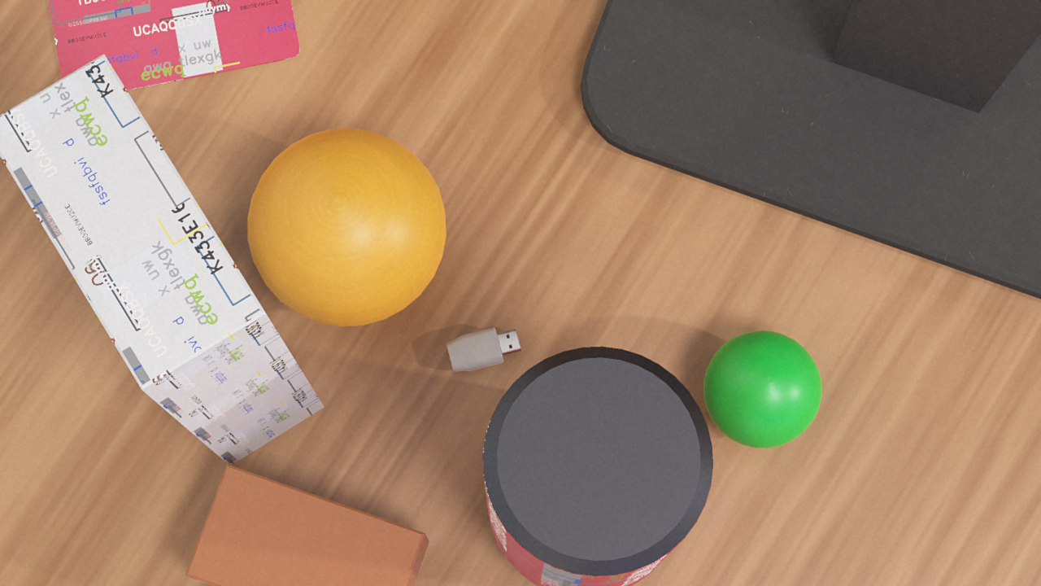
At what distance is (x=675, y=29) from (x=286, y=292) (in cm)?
17.2

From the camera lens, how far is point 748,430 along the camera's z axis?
0.659 metres

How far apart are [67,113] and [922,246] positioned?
0.307m

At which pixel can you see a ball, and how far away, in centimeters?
(346, 227), 63.6 centimeters

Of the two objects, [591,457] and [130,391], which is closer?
[591,457]

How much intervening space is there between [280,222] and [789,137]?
7.27 inches

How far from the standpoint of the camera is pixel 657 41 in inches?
27.88

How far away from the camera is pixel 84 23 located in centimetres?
71.9

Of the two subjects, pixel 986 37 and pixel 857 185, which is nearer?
pixel 986 37

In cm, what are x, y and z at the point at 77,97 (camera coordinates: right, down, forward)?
(-12.0, -5.3, 53.9)

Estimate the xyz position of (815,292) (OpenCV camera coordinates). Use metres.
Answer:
(0.104, 0.000, 0.700)

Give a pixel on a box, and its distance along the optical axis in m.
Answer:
(152, 264), 0.529 m

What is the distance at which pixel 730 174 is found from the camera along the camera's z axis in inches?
27.49

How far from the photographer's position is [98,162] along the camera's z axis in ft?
1.755

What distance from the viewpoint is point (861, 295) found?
70.0cm

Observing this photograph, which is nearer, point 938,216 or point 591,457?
point 591,457

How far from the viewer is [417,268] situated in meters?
0.653

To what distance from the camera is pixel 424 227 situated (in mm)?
650

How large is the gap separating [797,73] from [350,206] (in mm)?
175
